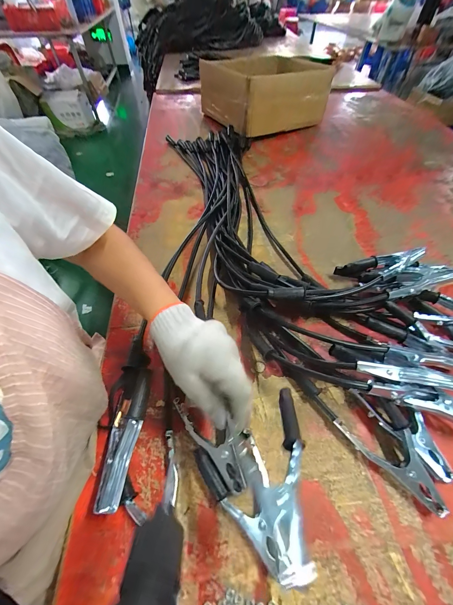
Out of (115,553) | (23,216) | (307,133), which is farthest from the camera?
(307,133)

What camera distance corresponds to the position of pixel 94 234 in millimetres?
284

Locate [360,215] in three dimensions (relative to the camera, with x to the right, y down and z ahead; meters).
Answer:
(0.362, -0.235, 0.653)

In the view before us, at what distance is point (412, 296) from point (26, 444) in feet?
1.927

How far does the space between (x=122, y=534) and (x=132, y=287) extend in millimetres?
278

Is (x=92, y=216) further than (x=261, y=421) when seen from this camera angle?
No

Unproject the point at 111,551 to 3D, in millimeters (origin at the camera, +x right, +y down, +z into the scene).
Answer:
(-123, 268, 261)

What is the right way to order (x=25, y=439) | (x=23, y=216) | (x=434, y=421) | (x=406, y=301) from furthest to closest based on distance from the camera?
(x=406, y=301), (x=434, y=421), (x=23, y=216), (x=25, y=439)

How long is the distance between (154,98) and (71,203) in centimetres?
142.4

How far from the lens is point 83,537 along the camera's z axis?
10.50 inches

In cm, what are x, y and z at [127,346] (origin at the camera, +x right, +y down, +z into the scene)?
(-16.7, 7.4, 41.0)

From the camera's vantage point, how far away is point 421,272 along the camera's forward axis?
44.4cm

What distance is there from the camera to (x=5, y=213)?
0.204 metres

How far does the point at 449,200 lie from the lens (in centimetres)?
71.2

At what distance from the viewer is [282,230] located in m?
0.618

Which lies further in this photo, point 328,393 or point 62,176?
point 328,393

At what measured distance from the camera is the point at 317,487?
29.9 cm

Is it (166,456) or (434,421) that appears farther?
(434,421)

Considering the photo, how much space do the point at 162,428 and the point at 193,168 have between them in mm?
770

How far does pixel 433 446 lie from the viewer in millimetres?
310

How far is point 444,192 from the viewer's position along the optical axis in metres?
0.740

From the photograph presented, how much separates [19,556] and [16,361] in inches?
9.66

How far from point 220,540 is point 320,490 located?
130mm
